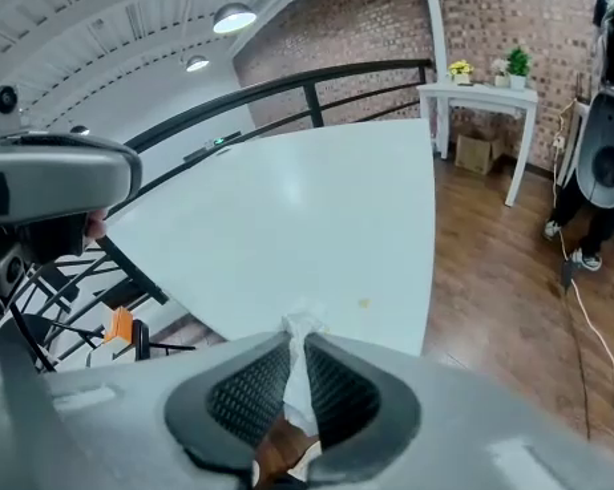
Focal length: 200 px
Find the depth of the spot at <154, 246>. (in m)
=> 0.3m.
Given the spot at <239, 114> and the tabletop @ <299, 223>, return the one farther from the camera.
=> The spot at <239, 114>.
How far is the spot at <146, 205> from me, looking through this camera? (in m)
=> 0.5m.
